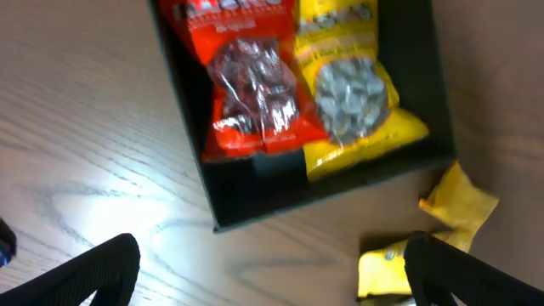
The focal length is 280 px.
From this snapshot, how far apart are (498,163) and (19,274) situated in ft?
1.66

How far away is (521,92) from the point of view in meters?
0.31

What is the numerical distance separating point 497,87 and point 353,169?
0.674ft

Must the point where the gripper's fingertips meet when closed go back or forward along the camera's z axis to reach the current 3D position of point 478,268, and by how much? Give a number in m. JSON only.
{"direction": "back", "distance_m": 0.025}

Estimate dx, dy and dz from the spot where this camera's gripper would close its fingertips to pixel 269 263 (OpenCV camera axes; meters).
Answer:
(0.001, 0.082, 0.192)

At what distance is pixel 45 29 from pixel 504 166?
48.4 centimetres

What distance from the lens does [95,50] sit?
0.789ft

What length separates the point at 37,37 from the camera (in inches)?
9.16

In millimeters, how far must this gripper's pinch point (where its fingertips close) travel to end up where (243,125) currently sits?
138

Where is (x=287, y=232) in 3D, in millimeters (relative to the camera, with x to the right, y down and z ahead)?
(19, 84, 286)

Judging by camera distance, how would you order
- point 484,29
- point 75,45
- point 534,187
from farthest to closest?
point 534,187, point 484,29, point 75,45

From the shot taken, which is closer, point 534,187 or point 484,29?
point 484,29

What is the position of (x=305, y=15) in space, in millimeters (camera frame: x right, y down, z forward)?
(33, -123, 248)

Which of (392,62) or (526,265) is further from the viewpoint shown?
(526,265)

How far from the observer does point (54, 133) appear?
0.799 ft

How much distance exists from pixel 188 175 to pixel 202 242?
69 mm

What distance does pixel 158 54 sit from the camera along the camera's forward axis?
248mm

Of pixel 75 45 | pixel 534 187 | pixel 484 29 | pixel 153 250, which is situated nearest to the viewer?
pixel 75 45

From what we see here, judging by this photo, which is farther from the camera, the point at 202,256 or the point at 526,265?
the point at 526,265

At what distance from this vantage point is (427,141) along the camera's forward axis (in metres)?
0.24

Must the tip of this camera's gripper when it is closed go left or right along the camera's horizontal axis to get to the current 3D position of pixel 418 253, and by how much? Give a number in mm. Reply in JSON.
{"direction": "right", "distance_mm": 48}

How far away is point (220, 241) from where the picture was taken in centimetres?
27.7

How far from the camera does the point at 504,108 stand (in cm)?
30.6

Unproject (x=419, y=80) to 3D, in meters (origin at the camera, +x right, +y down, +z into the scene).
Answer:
(0.126, -0.060, 0.230)

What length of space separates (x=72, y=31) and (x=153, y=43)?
0.07m

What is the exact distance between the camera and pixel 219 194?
267 millimetres

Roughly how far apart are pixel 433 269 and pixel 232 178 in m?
0.21
